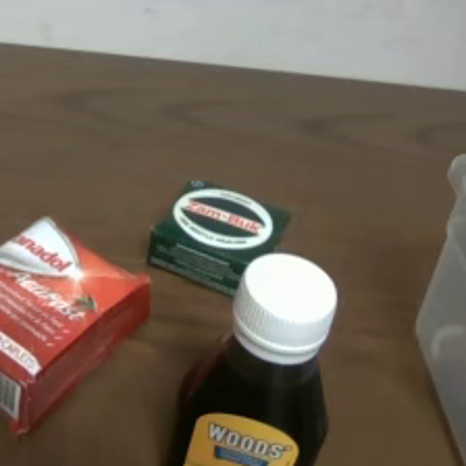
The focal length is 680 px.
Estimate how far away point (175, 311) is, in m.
0.351
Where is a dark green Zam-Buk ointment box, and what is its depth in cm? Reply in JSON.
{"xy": [221, 229], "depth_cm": 37.0}
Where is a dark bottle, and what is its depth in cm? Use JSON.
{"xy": [248, 429], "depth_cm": 22.1}
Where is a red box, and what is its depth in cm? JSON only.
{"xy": [17, 325], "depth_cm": 28.1}
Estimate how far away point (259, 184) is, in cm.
46.4
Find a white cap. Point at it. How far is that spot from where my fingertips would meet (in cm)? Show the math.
Where the fingertips would meet: at (149, 396), depth ≈ 9.5 cm
White cap: at (286, 298), depth ≈ 20.4 cm
Ahead = object depth - fingertip depth = 20.4 - 9.5 = 10.9 cm
Right of the fingertips ≈ 4.0 cm
Down from the fingertips ≈ 0.9 cm
Total distance = √(ahead² + right² + down²) = √(10.9² + 4.0² + 0.9²) = 11.6 cm
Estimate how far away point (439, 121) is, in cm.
58.3
